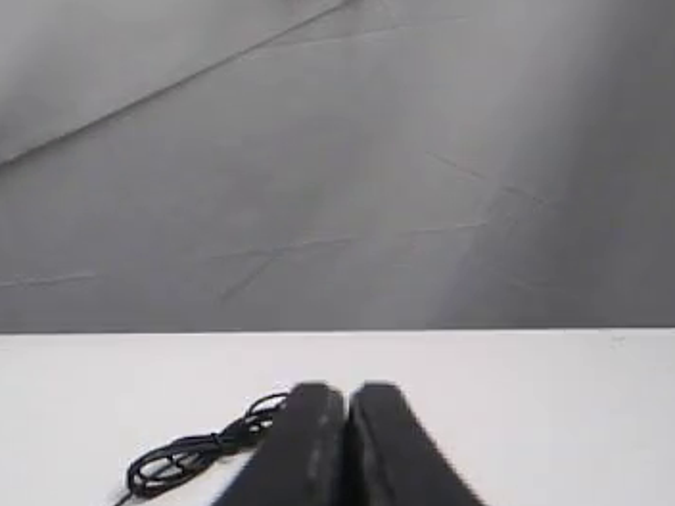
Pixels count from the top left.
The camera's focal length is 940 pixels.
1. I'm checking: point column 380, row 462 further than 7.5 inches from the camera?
No
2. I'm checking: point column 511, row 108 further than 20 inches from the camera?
Yes
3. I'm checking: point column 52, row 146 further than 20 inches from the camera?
Yes
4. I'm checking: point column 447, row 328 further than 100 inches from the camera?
No
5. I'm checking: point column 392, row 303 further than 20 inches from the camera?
Yes
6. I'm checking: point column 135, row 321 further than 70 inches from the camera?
No
